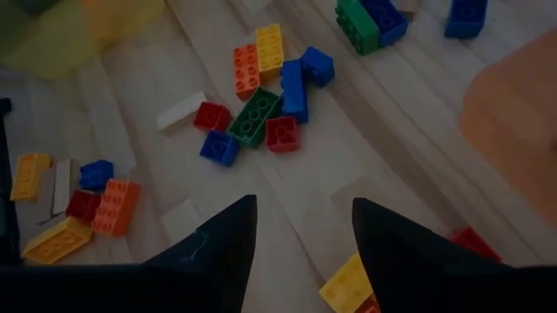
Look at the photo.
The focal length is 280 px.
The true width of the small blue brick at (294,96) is 25 mm.
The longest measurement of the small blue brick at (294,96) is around 66 mm.
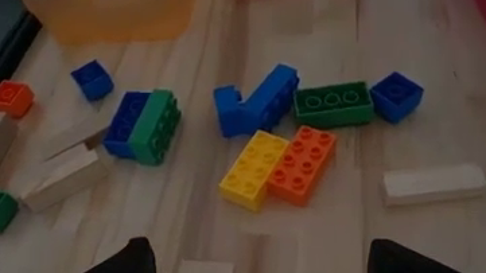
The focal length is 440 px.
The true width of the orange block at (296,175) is 33 mm.
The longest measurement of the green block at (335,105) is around 66 mm.
